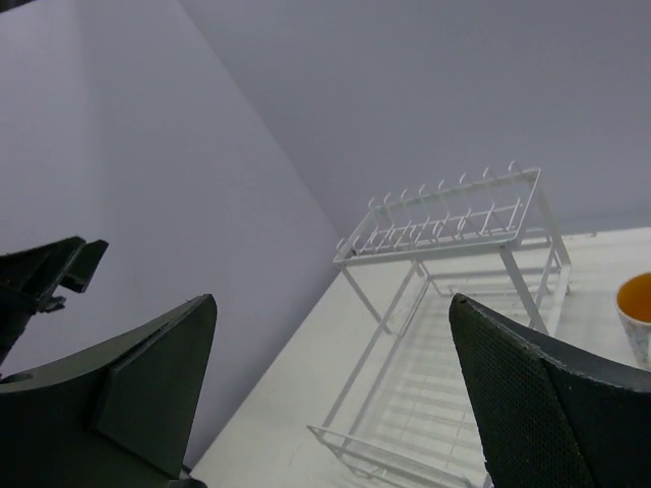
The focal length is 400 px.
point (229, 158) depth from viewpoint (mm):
1020
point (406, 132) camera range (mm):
855
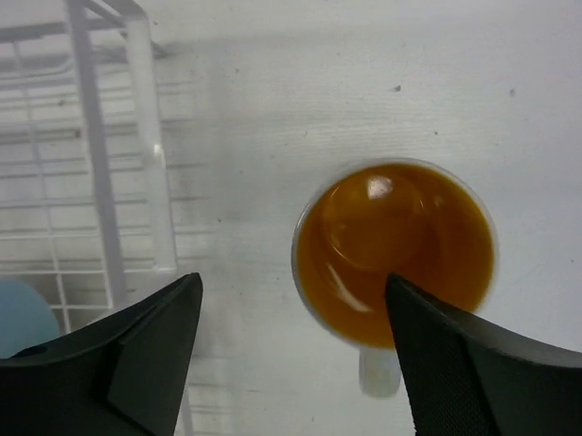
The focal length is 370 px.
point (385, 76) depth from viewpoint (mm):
252
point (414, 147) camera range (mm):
257
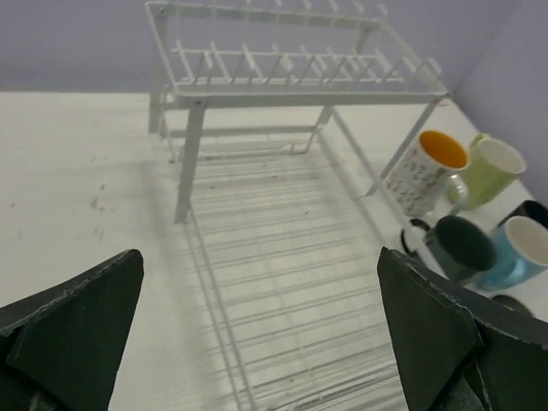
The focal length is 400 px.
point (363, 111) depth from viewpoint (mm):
829
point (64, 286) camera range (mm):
109
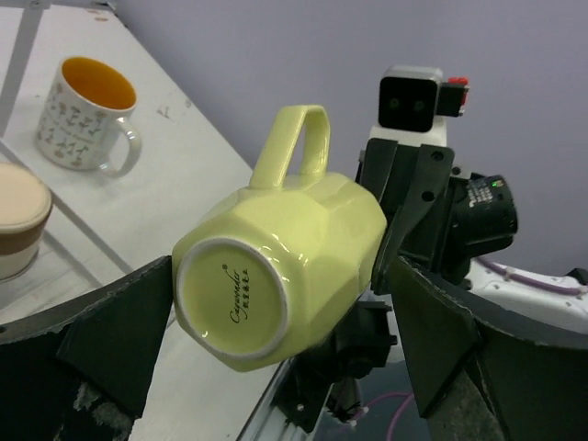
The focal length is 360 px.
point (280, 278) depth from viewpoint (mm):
118
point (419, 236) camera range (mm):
238
